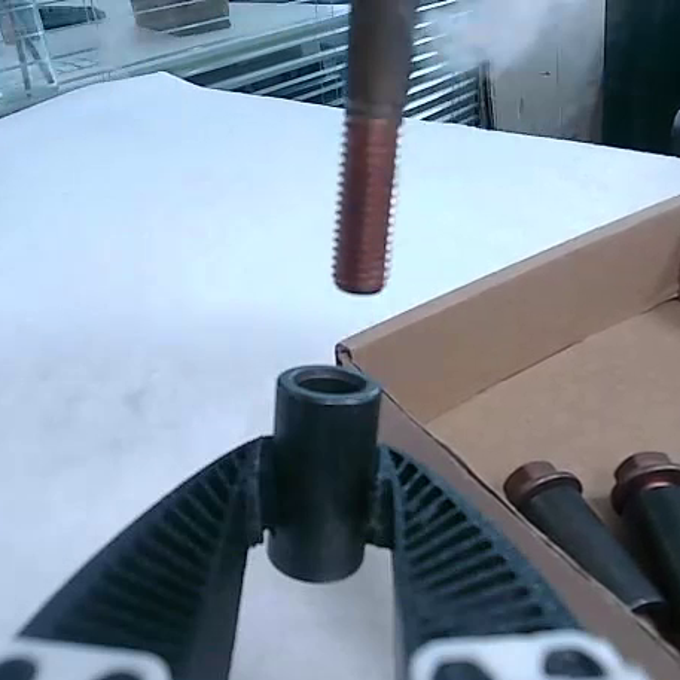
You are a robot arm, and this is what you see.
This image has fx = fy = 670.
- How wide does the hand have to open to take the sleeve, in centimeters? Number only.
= 1.8
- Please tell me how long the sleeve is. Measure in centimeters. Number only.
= 4.0
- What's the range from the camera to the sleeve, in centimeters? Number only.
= 11.6
